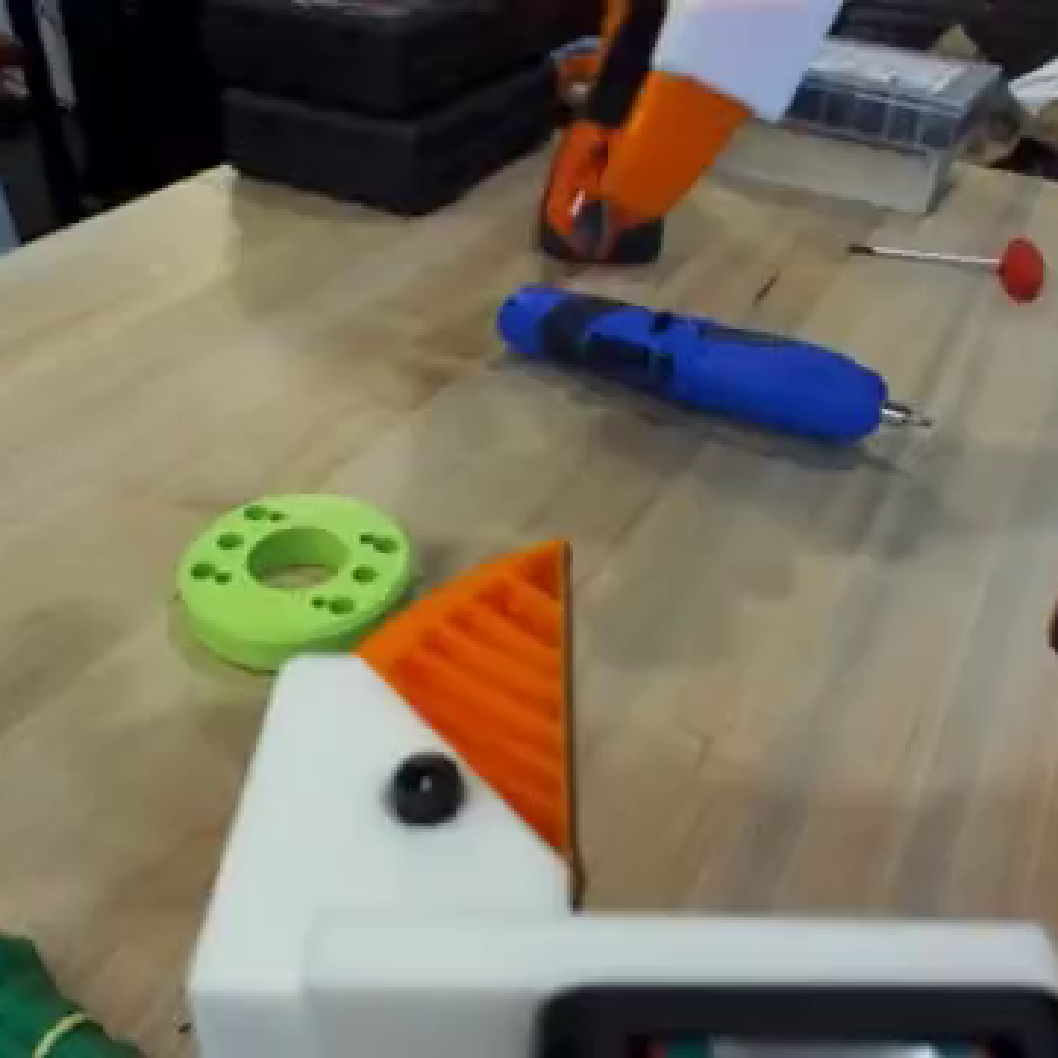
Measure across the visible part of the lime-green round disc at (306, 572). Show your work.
Real size ~ 8.5 cm
Edge pixels: (182, 605), (407, 547)
Size in the image = sqrt((407 - 182)**2 + (605 - 547)**2) = 232 px
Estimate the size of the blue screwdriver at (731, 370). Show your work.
Real size ~ 23.4 cm
Edge pixels: (498, 312), (931, 420)
Size in the image = sqrt((931 - 498)**2 + (420 - 312)**2) = 446 px
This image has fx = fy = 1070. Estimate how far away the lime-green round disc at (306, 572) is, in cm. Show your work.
Depth = focal length * real size / size in the image = 1070 * 8.5 / 232 = 39.2 cm
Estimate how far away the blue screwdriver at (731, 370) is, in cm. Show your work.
Depth = focal length * real size / size in the image = 1070 * 23.4 / 446 = 56.1 cm
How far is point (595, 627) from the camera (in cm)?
41.9
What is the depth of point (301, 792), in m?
0.131
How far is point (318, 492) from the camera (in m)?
0.480
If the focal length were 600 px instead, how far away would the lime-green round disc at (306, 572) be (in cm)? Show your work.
Depth = focal length * real size / size in the image = 600 * 8.5 / 232 = 22.0 cm
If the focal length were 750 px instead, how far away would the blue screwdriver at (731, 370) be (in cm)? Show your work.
Depth = focal length * real size / size in the image = 750 * 23.4 / 446 = 39.3 cm
